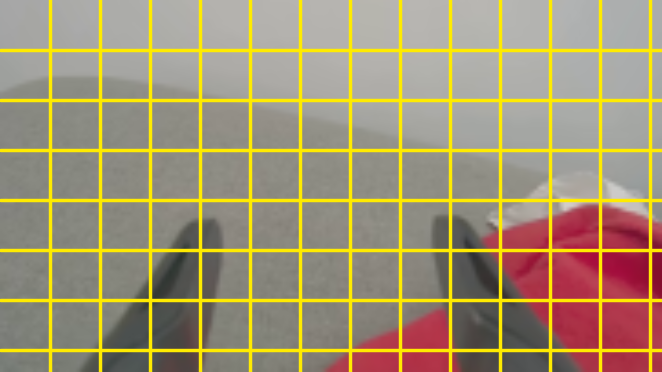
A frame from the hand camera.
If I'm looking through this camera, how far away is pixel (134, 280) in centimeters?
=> 28.0 cm
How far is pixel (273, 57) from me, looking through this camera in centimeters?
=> 59.5 cm
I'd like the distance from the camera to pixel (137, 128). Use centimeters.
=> 39.7 cm
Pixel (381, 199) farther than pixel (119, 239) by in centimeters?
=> 6.5 cm
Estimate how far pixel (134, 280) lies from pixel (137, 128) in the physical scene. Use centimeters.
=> 15.4 cm
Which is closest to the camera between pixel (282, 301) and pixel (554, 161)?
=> pixel (282, 301)
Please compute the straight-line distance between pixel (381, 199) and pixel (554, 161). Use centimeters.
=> 36.5 cm
